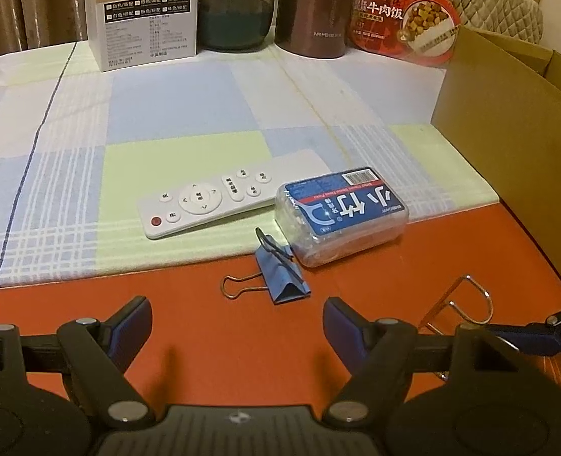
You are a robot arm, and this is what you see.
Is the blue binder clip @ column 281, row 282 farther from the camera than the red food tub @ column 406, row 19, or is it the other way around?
It's the red food tub.

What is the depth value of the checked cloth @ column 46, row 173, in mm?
Roughly 271 mm from the viewpoint.

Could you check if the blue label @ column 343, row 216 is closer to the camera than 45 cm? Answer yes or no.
Yes.

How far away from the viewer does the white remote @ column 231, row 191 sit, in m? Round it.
0.26 m from the camera.

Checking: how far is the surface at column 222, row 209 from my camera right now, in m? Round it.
Depth: 0.26 m.

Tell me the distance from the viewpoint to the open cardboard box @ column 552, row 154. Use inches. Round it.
10 in from the camera.

